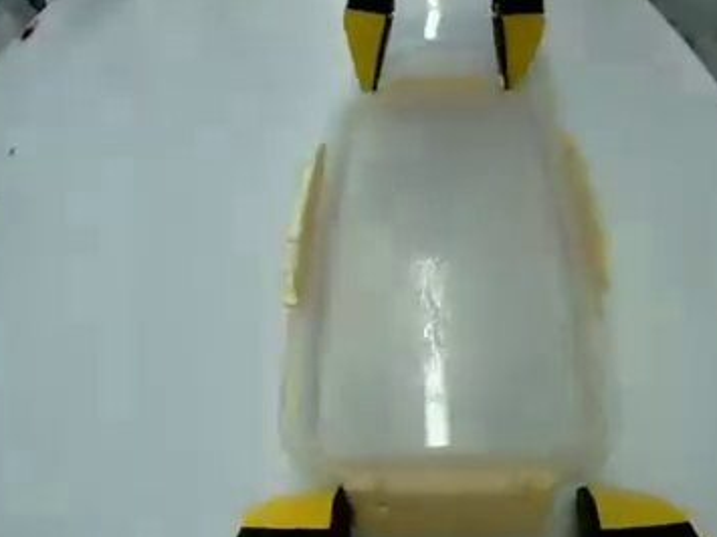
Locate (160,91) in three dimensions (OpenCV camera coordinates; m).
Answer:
(-0.150, -0.124, 0.268)

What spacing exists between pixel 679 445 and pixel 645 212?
101 millimetres

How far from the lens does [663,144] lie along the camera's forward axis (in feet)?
0.57

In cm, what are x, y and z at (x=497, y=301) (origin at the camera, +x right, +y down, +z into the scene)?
(4.9, 1.2, 14.7)

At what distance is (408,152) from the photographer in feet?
0.62

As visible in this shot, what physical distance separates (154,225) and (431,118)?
147mm

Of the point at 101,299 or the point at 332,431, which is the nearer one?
the point at 332,431

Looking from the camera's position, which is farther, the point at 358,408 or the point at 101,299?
the point at 101,299

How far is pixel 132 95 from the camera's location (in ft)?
0.91

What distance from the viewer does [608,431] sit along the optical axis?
116 millimetres

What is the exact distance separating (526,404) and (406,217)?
0.282ft

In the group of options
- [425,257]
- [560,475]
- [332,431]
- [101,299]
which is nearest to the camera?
[560,475]

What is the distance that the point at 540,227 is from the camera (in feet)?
0.52

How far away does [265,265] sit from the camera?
0.17m

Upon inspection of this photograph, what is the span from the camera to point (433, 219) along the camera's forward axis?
0.17 m

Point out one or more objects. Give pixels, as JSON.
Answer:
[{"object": "clear rectangular plastic food container", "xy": [441, 309]}]

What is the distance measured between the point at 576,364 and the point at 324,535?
10.0 centimetres

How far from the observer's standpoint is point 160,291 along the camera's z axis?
0.18 m
